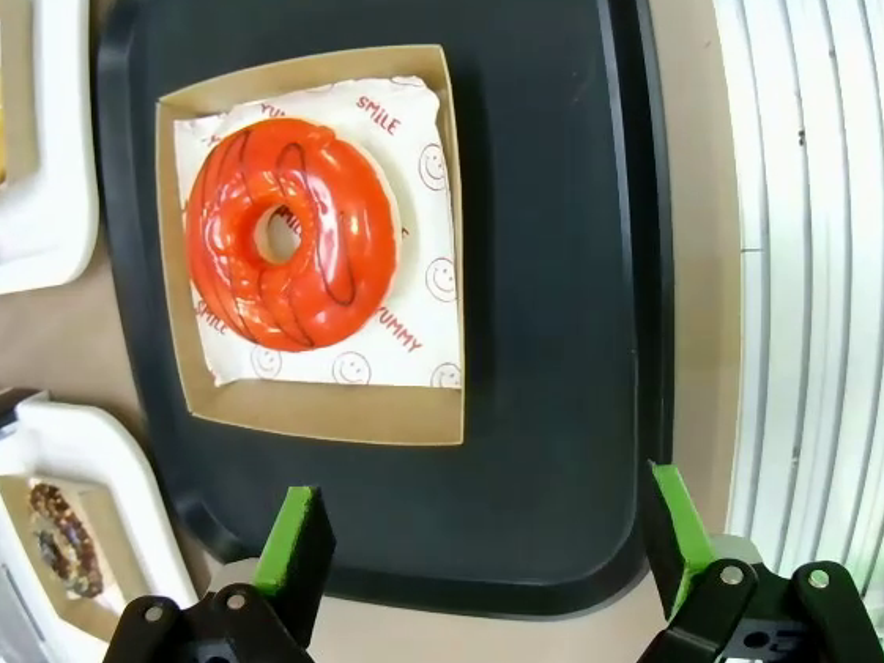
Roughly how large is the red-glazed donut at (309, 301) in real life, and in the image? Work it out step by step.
True size ≈ 9.1 cm
Edges: (293, 118), (293, 350)
Apparent size = 350 - 118 = 232 px
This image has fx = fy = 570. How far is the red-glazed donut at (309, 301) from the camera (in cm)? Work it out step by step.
Depth = focal length * true size / apparent size = 570 * 9.1 / 232 = 22.4 cm
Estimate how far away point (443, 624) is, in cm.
27.7
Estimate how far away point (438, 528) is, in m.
0.264
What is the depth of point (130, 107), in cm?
26.1
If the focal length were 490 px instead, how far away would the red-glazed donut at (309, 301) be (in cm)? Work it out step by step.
Depth = focal length * true size / apparent size = 490 * 9.1 / 232 = 19.2 cm
